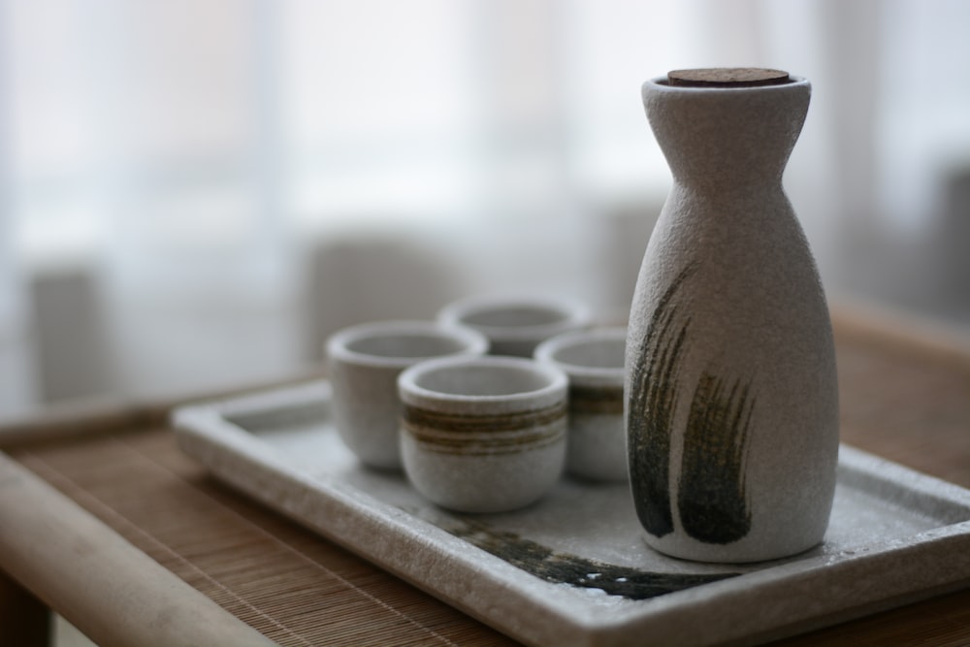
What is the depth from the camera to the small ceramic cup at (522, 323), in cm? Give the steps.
Opposite edges: (437, 316), (588, 324)
True size parallel to the image plane ≈ 5.5 cm
Size in the image = √((588 - 437)² + (324 - 316)²) = 151 px
Focal length ≈ 2640 px
Depth = focal length × true size / size in the image = 2640 × 5.5 / 151 = 96.2 cm
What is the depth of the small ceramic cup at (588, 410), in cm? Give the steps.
Opposite edges: (579, 330), (581, 479)
True size parallel to the image plane ≈ 4.8 cm
Size in the image = √((581 - 579)² + (479 - 330)²) = 149 px
Depth = focal length × true size / size in the image = 2640 × 4.8 / 149 = 85.0 cm
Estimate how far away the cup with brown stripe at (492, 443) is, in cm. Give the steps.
Opposite edges: (399, 431), (568, 431)
True size parallel to the image plane ≈ 5.2 cm
Size in the image = 568 - 399 = 169 px
Depth = focal length × true size / size in the image = 2640 × 5.2 / 169 = 81.2 cm
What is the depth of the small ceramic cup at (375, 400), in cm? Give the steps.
Opposite edges: (324, 351), (487, 351)
True size parallel to the image plane ≈ 5.4 cm
Size in the image = 487 - 324 = 163 px
Depth = focal length × true size / size in the image = 2640 × 5.4 / 163 = 87.5 cm
